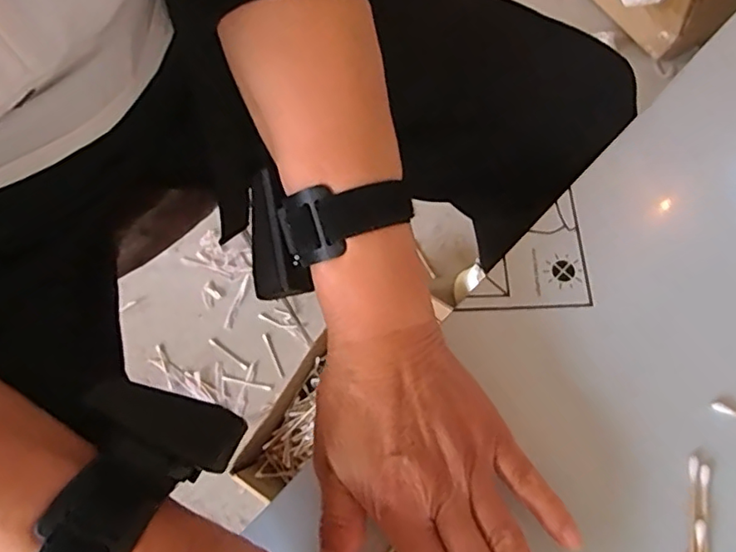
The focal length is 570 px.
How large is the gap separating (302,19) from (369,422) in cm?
18.5

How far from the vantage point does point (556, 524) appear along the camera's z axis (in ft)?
0.860

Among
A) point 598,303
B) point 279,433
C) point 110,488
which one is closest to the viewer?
point 110,488

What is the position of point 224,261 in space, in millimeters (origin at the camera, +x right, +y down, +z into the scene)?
(-214, -22, 868)

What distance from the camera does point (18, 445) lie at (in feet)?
0.759

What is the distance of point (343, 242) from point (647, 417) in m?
0.195

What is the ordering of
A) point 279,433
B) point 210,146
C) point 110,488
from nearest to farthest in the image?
point 110,488 < point 210,146 < point 279,433

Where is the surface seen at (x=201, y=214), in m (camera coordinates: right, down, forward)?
(-0.123, -0.045, 0.432)

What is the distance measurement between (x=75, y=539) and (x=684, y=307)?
32.6cm

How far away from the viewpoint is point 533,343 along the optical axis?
326 millimetres

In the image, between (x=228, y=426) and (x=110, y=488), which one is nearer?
(x=110, y=488)

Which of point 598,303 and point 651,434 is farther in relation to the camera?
point 598,303

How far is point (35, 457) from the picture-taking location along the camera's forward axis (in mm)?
232

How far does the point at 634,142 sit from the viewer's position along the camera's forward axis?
1.229 ft

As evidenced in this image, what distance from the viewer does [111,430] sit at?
0.265 metres

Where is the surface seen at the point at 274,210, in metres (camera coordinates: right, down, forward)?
(-0.050, -0.035, 0.310)

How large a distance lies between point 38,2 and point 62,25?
12 mm

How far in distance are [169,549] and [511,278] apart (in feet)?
0.745

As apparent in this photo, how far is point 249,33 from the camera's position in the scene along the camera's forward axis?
263mm

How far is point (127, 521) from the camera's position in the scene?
227mm

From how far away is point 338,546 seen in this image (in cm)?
26.1

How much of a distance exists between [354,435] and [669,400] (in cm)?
17.9

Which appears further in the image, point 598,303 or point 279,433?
point 279,433
